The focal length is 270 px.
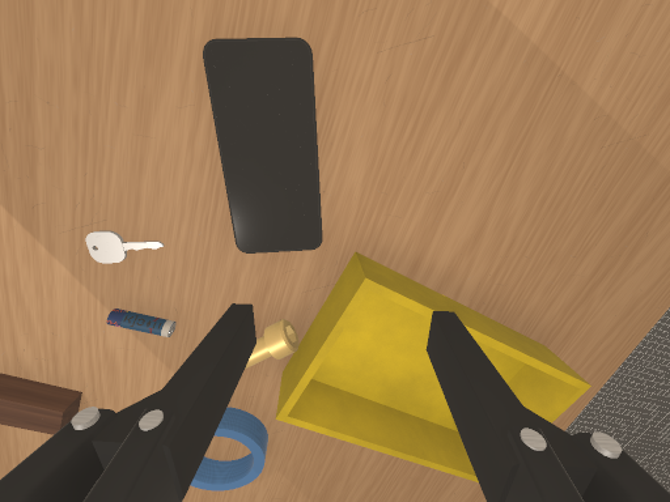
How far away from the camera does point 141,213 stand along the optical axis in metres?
0.21

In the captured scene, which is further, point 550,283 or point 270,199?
point 550,283

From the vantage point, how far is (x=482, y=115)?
0.676 feet

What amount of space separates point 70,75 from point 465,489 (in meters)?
0.60

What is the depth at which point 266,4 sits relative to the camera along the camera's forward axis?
17.4 centimetres

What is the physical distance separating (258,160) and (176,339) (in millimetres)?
187

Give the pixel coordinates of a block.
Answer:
(35, 404)

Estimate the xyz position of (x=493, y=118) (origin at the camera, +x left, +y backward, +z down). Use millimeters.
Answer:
(-121, -207, -101)

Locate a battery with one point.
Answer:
(141, 322)

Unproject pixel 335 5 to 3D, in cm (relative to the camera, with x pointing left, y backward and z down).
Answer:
(0.0, -17.7, -15.9)

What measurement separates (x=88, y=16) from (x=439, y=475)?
56.2 centimetres

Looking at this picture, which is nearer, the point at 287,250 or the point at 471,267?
the point at 287,250

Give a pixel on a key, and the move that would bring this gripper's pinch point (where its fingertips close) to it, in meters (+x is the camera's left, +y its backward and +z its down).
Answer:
[114, 246], offset (0.180, -0.107, -0.036)

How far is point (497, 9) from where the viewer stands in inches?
7.21

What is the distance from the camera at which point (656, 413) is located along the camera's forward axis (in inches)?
60.87

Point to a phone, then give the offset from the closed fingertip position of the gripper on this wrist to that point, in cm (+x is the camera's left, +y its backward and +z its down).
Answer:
(267,140), offset (5.1, -8.2, -11.1)

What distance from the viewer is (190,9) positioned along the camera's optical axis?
0.17 metres

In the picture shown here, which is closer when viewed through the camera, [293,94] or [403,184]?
[293,94]

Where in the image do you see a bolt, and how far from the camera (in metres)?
[275,343], 0.232 metres

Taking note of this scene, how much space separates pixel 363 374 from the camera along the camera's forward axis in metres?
0.28

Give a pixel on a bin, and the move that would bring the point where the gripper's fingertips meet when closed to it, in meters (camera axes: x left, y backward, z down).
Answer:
(397, 374), offset (-0.063, -0.175, 0.099)

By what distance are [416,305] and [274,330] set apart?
4.81 inches

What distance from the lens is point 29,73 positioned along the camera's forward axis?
0.585ft
